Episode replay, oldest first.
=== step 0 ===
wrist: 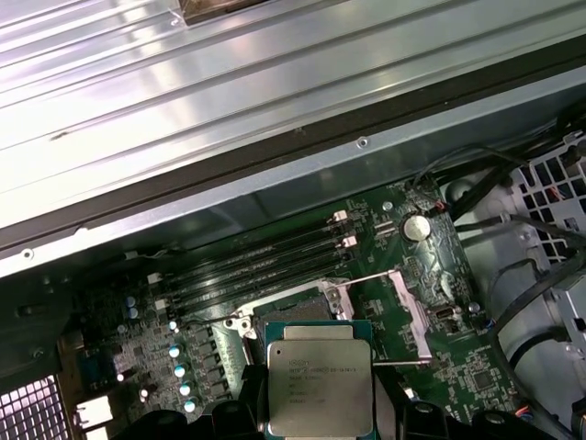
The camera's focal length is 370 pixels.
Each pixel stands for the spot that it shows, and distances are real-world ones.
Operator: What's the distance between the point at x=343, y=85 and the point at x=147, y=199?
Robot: Around 236 mm
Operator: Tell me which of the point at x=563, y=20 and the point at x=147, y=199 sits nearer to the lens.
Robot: The point at x=147, y=199
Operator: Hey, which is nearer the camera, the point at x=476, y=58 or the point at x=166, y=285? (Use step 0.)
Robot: The point at x=166, y=285
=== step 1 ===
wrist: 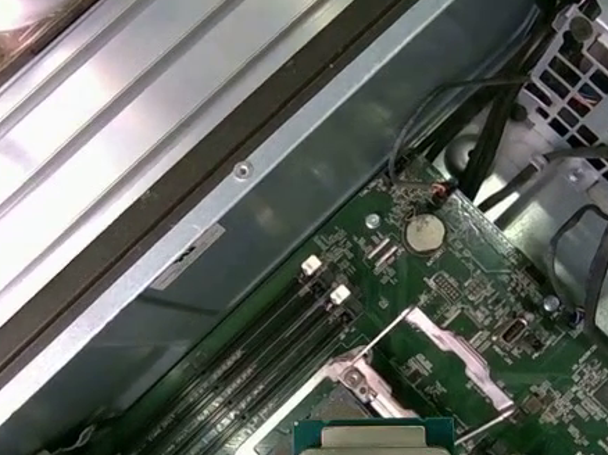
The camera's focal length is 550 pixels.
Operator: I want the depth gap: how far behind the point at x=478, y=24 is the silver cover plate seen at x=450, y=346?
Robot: Around 49 mm
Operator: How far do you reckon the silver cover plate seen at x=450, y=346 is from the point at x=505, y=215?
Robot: Around 81 mm
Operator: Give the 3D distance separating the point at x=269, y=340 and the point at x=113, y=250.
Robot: Around 151 mm
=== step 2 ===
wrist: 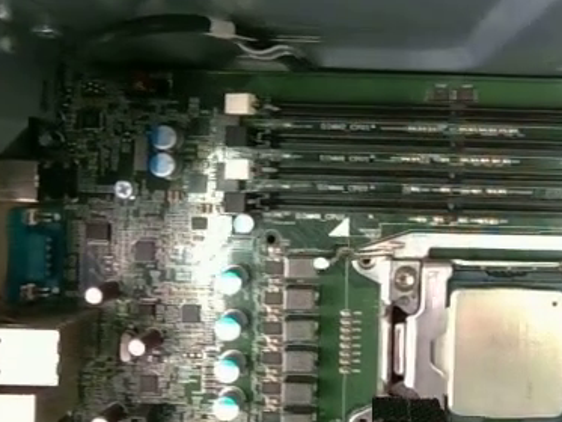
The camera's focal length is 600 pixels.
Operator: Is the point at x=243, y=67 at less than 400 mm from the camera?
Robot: Yep
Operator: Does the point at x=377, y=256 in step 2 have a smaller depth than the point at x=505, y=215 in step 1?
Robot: Yep
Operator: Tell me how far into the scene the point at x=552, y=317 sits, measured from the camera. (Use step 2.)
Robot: Around 186 mm
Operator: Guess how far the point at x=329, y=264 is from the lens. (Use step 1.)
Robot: Around 287 mm
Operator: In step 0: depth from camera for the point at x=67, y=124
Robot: Around 328 mm
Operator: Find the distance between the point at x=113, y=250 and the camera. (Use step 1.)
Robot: Around 142 mm
